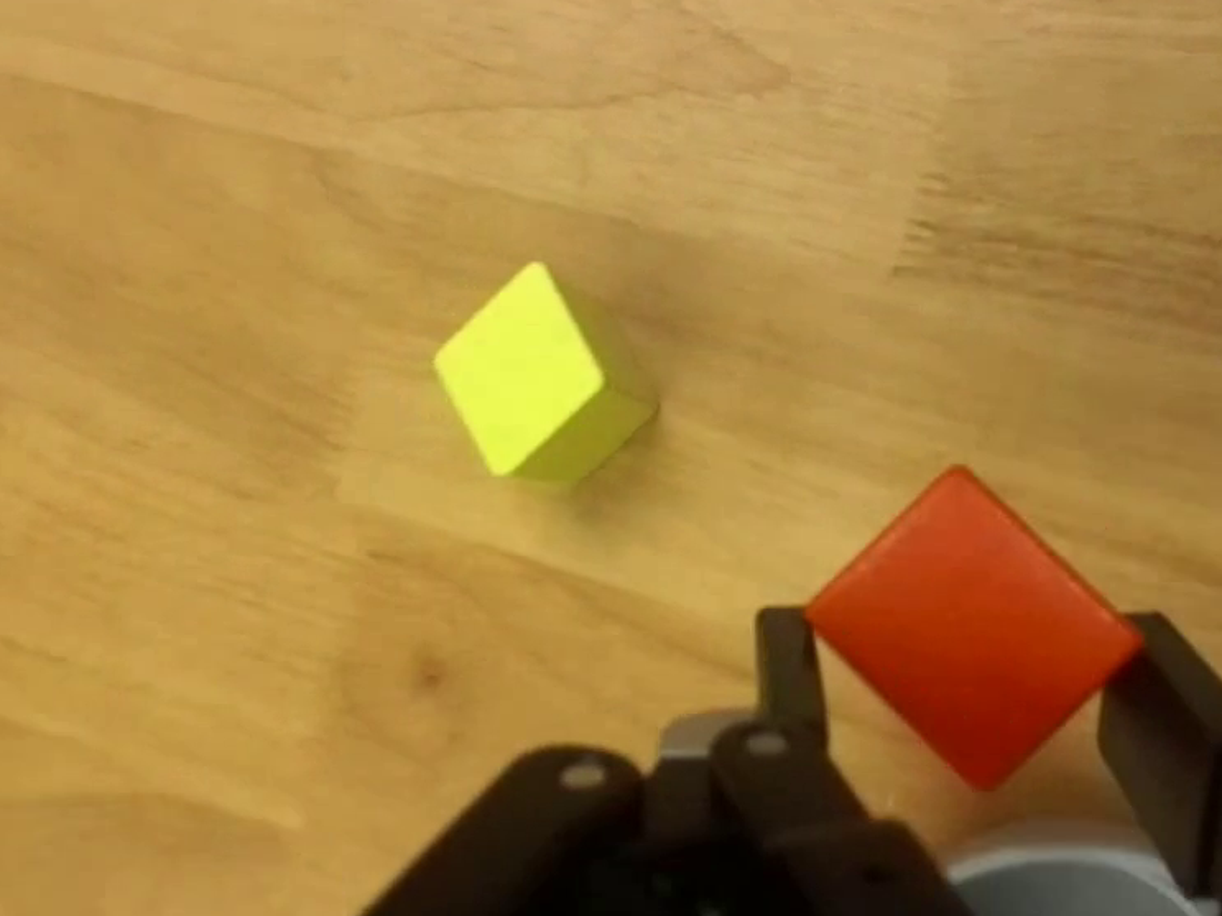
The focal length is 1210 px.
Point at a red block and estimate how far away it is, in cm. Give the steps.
Pixel: (959, 614)
Edge pixels: (882, 537), (1065, 719)
Span in the image = √((1065 - 882)² + (719 - 537)²) = 258 px
True span ≈ 3.2 cm
Depth = focal length × true span / span in the image = 1210 × 3.2 / 258 = 15.0 cm
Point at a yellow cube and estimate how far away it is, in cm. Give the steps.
Pixel: (550, 392)
Edge pixels: (474, 318), (600, 463)
Span in the image = √((600 - 474)² + (463 - 318)²) = 192 px
True span ≈ 3.9 cm
Depth = focal length × true span / span in the image = 1210 × 3.9 / 192 = 24.6 cm
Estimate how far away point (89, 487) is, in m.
0.291
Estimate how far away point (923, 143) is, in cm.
24.5
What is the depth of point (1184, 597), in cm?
23.2
